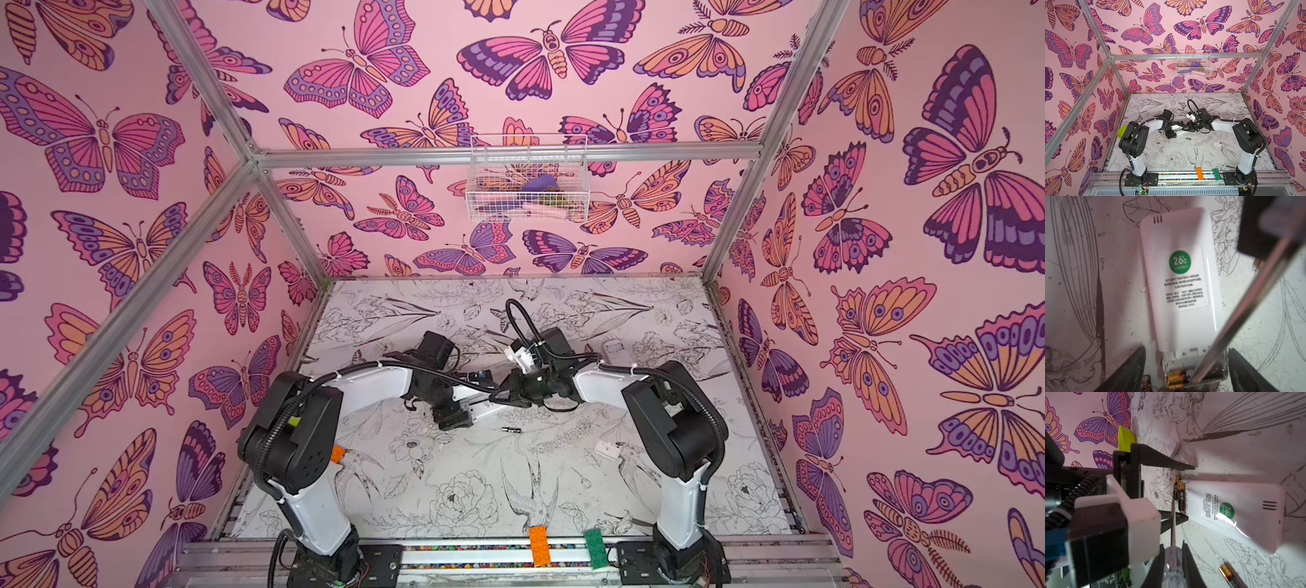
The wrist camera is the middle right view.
[INFO] the remote at [1184, 281] depth value: 3.1 inches
[INFO] the batteries at [1180, 378] depth value: 3.4 inches
[INFO] alignment offset from the gripper axis to the batteries at [1180, 378]: 0.1 inches left and 0.3 inches down
[INFO] the remote at [1184, 281] offset above or below gripper aim (wrist camera): 2.3 inches up
